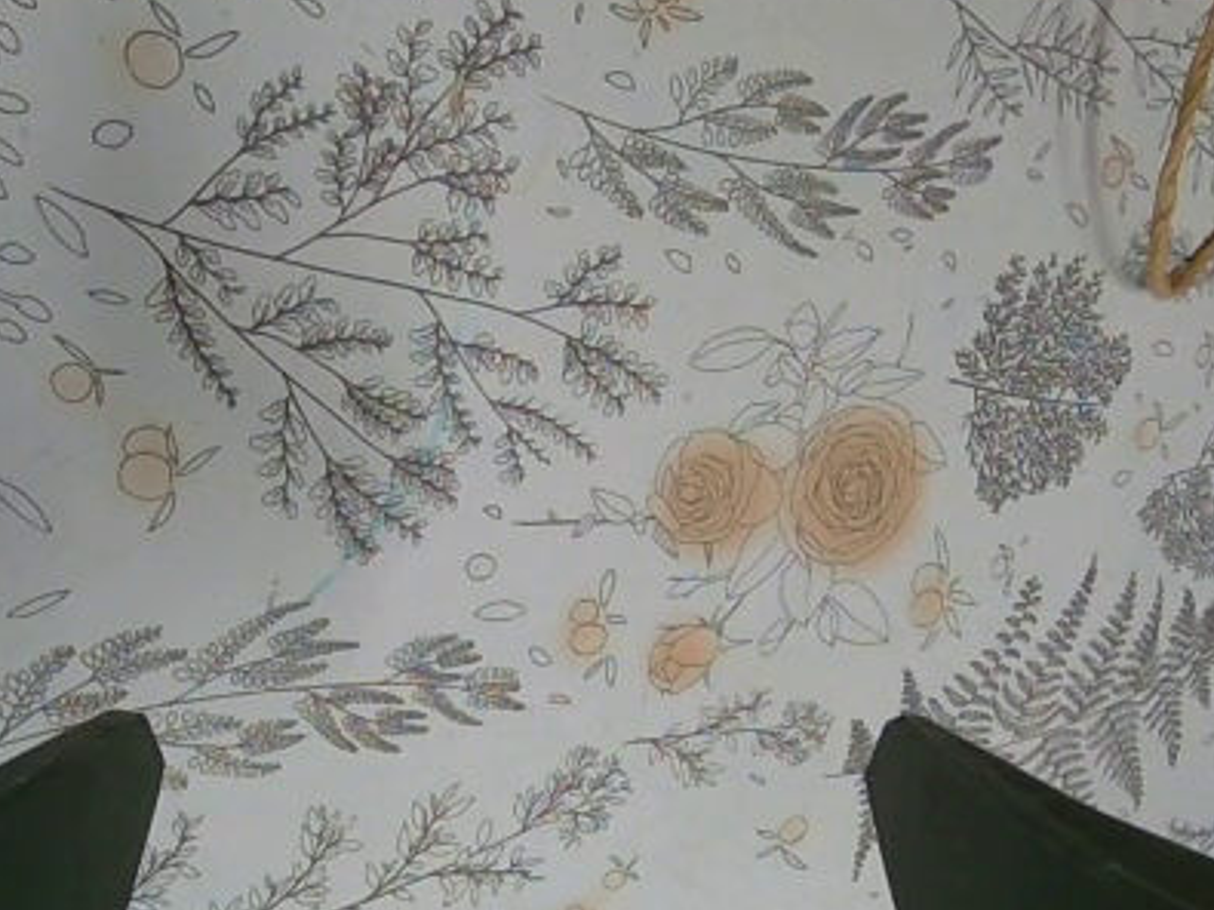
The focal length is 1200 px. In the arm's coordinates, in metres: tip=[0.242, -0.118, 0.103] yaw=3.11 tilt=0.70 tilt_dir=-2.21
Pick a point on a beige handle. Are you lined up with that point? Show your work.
Beige handle: pixel (1163, 284)
Spot straight below the gripper: (304, 543)
Gap right in the image ≈ 0.221 m
Gap up in the image ≈ 0.043 m
Image right, in the arm's axes = (cos(yaw), sin(yaw)) = (cos(3.11), sin(3.11)) = (-1.000, 0.032)
Image up, in the arm's axes = (-sin(yaw), cos(yaw)) = (-0.032, -1.000)
Move = gap right * image right + gap up * image up = 0.221 * (-1.000, 0.032) + 0.043 * (-0.032, -1.000) = (-0.222, -0.036) m
Target = tip + move = (0.242, -0.118) + (-0.222, -0.036) = (0.020, -0.154) m
Distance to move = sqrt((-0.222)^2 + (-0.036)^2) = 0.225 m
Lined up (within 0.02 m)? 0.225 >= 0.02, so no
